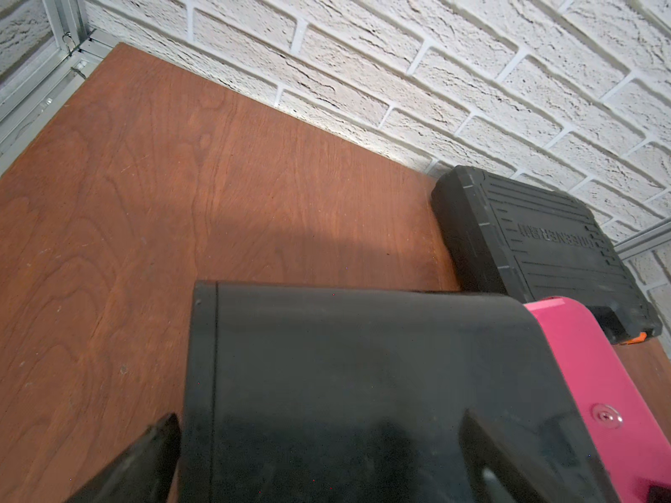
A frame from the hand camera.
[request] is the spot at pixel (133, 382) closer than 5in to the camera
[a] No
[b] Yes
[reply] [a] No
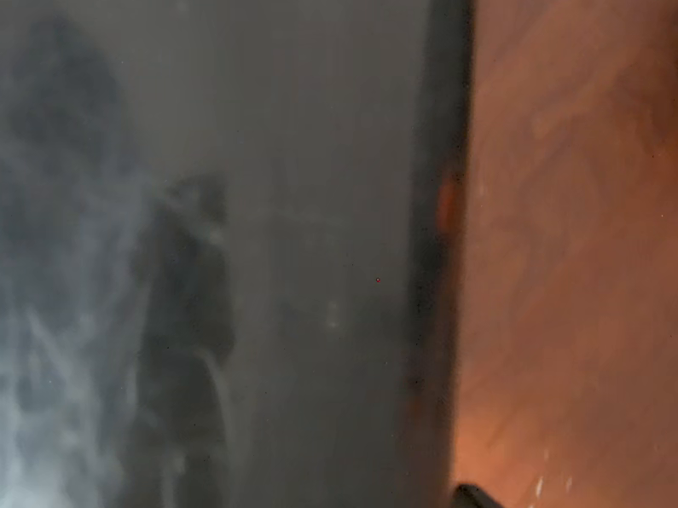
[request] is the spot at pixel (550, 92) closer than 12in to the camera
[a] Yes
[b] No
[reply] [a] Yes
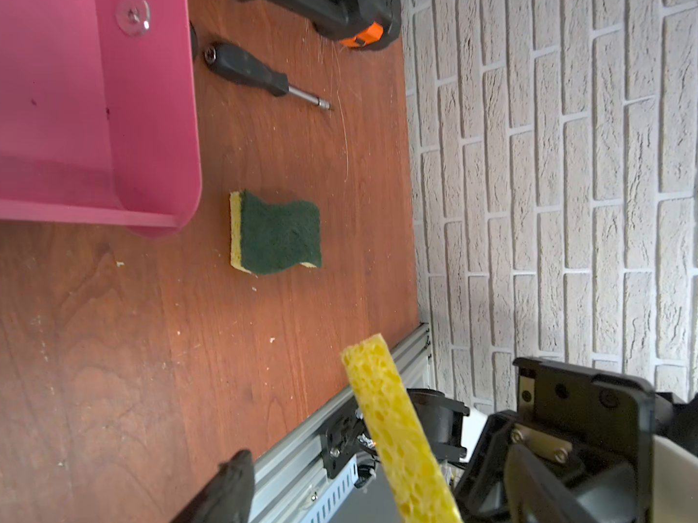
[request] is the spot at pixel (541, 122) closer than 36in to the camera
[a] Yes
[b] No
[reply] [a] Yes
